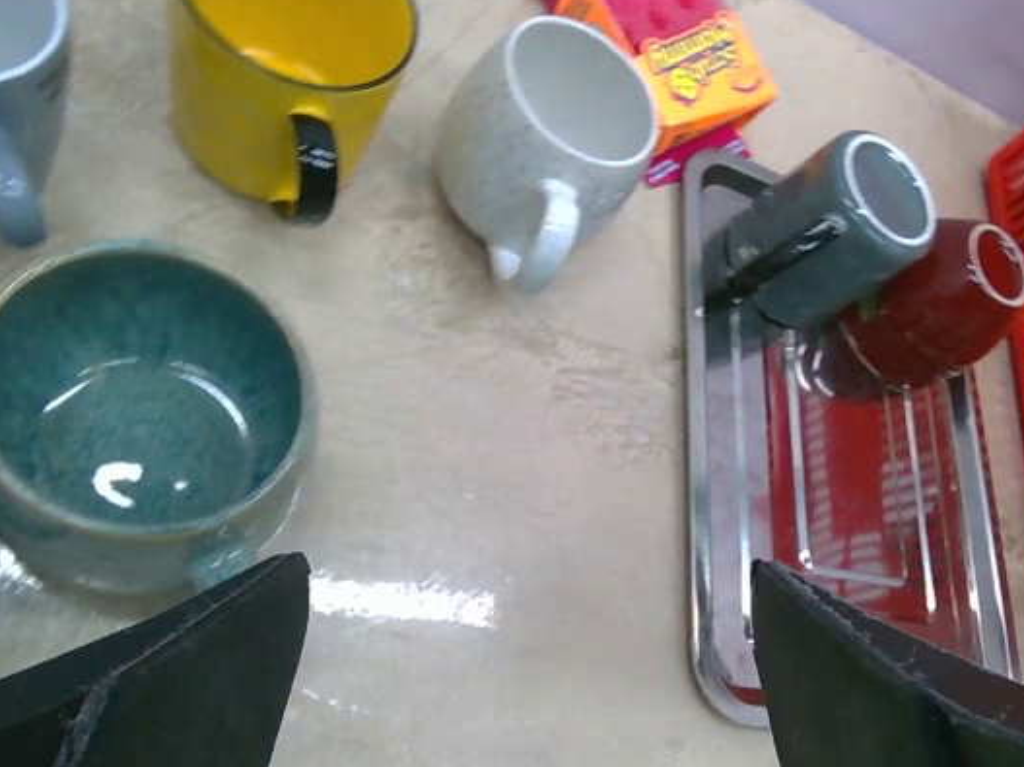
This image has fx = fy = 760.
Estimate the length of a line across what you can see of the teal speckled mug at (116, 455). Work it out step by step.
Physical size ≈ 10.3 cm
Edges: (81, 583), (174, 250)
Size in the image = sqrt((174 - 81)^2 + (583 - 250)^2) = 346 px
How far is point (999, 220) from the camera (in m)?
0.63
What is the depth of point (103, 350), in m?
0.28
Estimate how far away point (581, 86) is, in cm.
35.5
